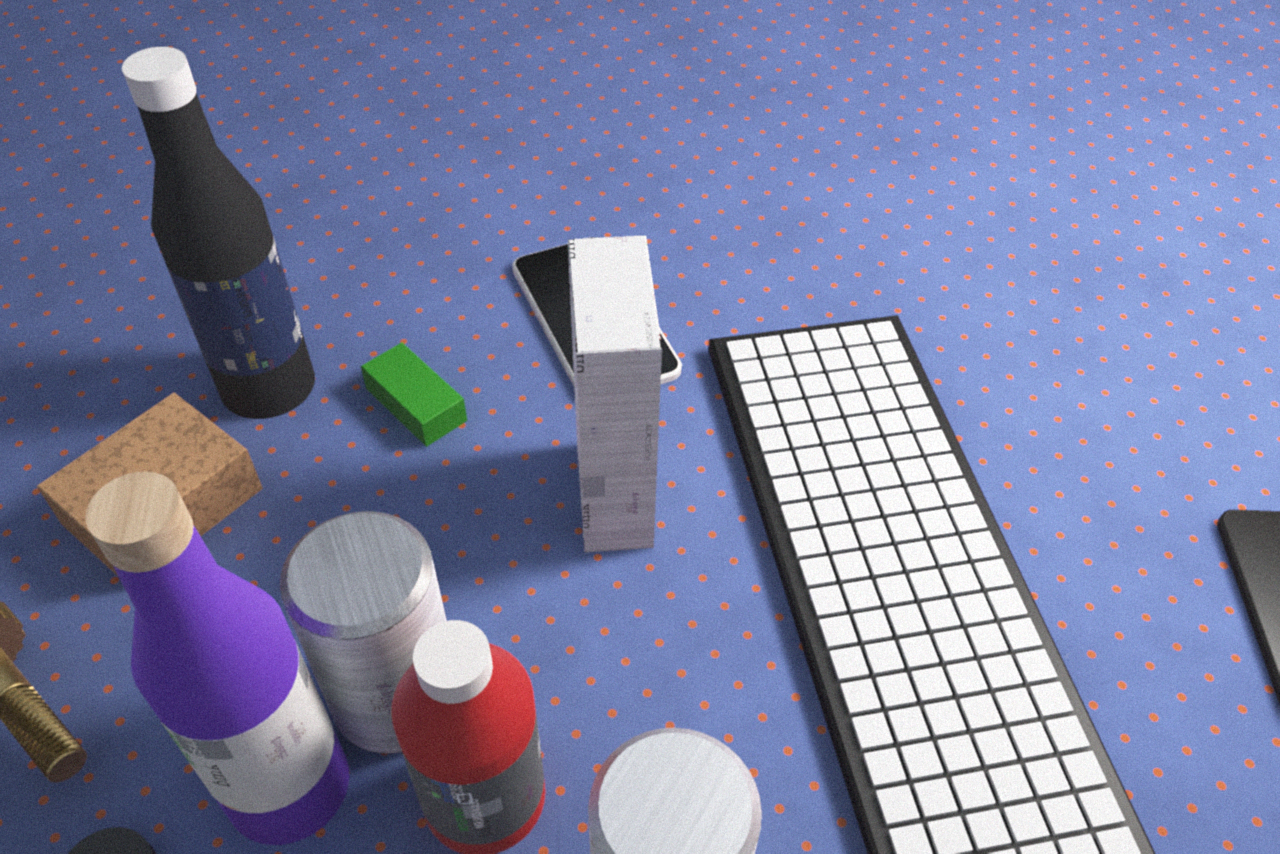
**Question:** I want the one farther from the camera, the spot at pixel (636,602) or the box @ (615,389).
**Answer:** The spot at pixel (636,602) is further away.

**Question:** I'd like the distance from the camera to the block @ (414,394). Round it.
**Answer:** 69 cm, roughly.

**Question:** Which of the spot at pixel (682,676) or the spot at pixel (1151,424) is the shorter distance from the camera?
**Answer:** The spot at pixel (682,676), I think.

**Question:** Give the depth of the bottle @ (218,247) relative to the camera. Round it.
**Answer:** Looks like 60 cm.

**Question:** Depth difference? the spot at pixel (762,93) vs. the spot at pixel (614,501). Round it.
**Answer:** That's about 33 cm.

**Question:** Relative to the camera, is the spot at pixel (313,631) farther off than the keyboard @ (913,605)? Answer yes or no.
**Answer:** No.

